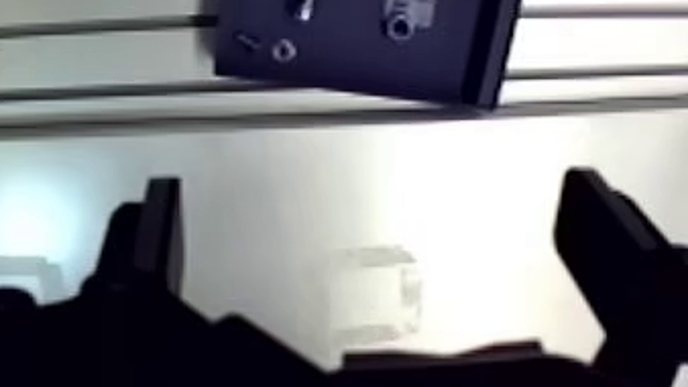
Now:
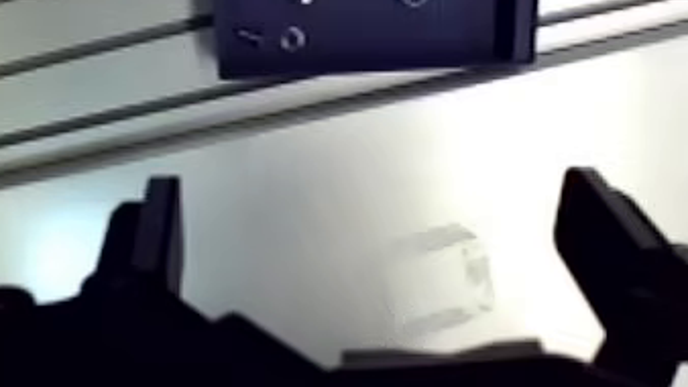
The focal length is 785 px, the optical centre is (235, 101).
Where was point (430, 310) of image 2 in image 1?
[363, 324]
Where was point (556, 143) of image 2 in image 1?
[501, 187]
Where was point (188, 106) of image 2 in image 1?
[176, 95]
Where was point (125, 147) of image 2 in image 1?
[112, 123]
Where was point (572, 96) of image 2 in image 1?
[524, 148]
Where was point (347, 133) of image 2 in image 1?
[316, 145]
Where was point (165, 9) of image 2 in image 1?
[175, 3]
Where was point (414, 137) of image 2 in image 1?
[377, 160]
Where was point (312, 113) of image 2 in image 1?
[288, 121]
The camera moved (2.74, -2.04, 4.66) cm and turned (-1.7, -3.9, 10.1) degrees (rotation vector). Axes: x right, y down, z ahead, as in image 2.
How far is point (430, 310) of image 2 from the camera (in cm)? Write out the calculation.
Same point in image 1: (363, 324)
Lens distortion: too large to triangulate
Depth ≈ 58.6 cm
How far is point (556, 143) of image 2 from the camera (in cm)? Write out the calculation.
Same point in image 1: (501, 187)
Lens distortion: too large to triangulate
Depth ≈ 53.4 cm
